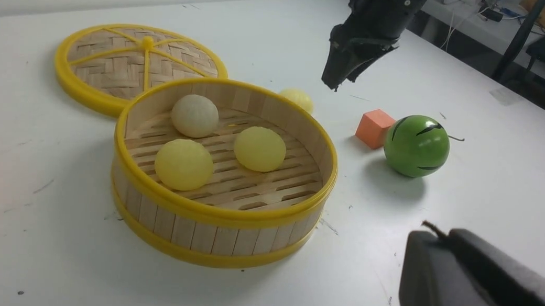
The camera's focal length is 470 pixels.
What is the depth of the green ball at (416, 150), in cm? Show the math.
Real size ≈ 7.7 cm
Edge pixels: (416, 115), (416, 177)
Size in the image = 177 - 115 = 62 px
Distance = focal length · real size / size in the image = 470 · 7.7 / 62 = 58.4 cm
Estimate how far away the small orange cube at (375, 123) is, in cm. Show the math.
Real size ≈ 5.3 cm
Edge pixels: (365, 144), (382, 110)
Size in the image = √((382 - 365)² + (144 - 110)²) = 38 px
Distance = focal length · real size / size in the image = 470 · 5.3 / 38 = 65.6 cm
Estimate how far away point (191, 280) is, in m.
0.414
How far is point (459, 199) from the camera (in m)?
0.613
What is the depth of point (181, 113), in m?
0.519
